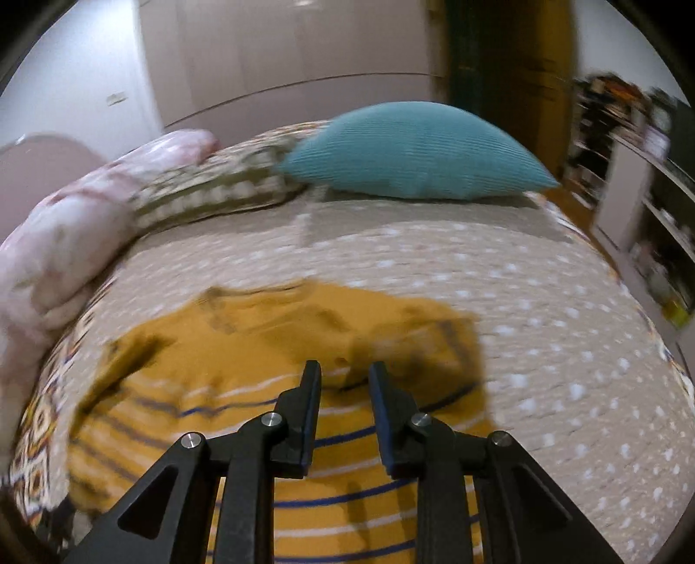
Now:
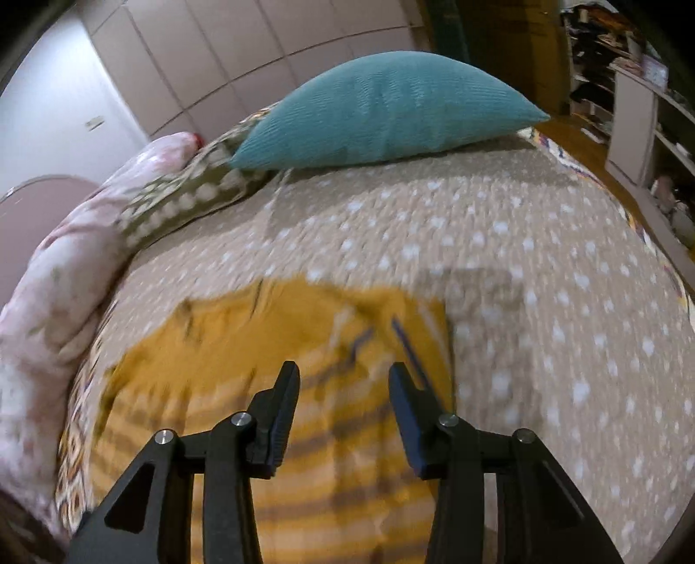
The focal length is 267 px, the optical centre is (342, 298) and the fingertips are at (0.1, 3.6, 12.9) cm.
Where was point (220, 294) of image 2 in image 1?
[256, 287]
